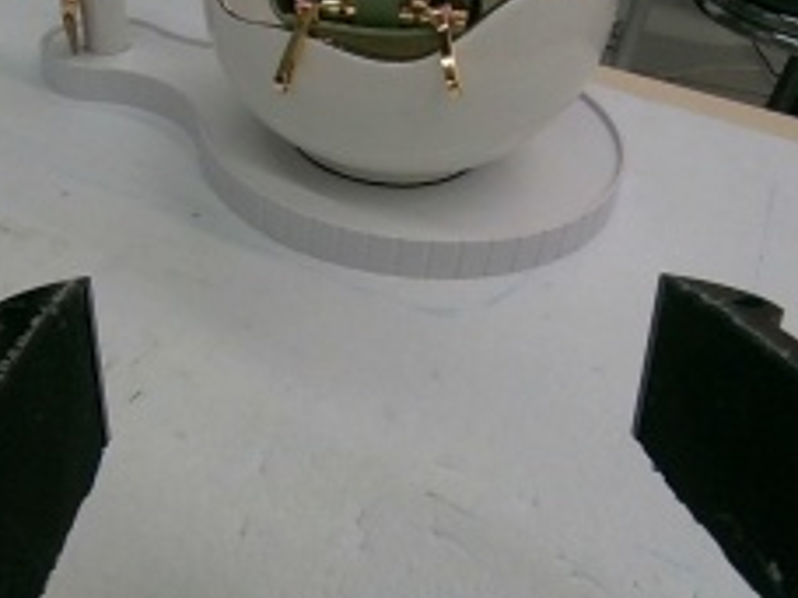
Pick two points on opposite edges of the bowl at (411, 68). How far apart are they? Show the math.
Real size ≈ 11.2 cm
Opposite edges: (225, 66), (589, 66)
Apparent size = 589 - 225 = 364 px
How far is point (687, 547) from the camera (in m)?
0.18
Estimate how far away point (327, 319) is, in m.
0.23
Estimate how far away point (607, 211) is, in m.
0.28
